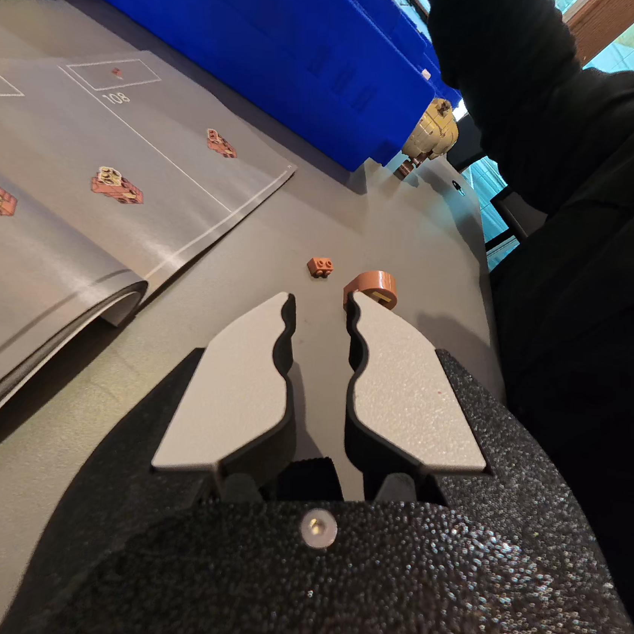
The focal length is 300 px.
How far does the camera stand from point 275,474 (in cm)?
7.5

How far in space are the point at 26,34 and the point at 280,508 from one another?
10.56 inches

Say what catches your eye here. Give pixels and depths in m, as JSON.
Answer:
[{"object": "dark sleeve", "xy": [588, 233], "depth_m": 0.291}, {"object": "grey table", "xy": [411, 233], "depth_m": 0.345}, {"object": "small brown brick", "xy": [320, 267], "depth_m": 0.213}, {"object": "blue bin", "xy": [274, 45], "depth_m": 0.235}, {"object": "open instruction booklet", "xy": [77, 162], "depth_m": 0.148}]

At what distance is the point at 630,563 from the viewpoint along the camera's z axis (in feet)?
0.631

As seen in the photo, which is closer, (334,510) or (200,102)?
(334,510)

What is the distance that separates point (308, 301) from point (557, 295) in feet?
0.871

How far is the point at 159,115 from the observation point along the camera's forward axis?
0.199m

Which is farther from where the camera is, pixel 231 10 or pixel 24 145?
pixel 231 10

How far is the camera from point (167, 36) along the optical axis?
23.7 centimetres

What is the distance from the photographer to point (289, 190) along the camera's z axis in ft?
0.814

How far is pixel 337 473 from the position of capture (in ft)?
0.516

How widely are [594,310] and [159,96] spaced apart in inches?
14.62

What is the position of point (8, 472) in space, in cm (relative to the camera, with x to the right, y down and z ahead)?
(-9.4, 4.8, 9.5)

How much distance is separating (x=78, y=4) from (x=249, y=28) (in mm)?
109

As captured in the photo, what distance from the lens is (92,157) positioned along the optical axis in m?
0.154

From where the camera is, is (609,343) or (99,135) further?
(609,343)

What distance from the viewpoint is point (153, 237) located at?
15.1 centimetres

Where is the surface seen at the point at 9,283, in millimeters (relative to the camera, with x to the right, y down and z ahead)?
(-84, -9, 85)
